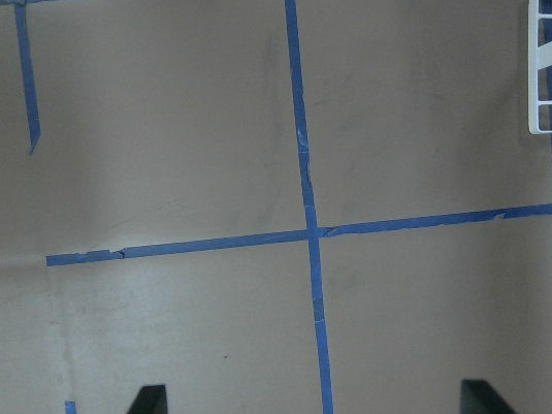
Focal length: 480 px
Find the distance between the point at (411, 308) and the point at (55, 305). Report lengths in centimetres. They're about 33.8 centimetres apart.
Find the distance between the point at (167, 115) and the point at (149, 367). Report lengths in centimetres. They're about 23.8 centimetres apart.
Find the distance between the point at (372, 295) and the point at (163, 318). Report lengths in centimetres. They're about 20.0 centimetres apart.
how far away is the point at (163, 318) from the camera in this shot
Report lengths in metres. It's about 0.452 metres away.
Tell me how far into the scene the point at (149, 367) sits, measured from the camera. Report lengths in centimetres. It's 45.5 centimetres away.
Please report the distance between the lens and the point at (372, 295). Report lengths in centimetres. I'd estimate 45.7 centimetres.
